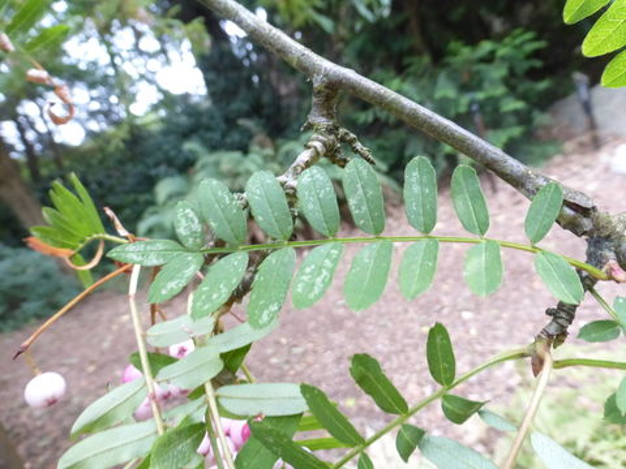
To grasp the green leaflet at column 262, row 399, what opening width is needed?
Just about 0.3 in.
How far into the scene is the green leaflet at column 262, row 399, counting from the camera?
Close to 5.6 in.
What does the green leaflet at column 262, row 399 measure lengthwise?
Looks like 0.8 in.
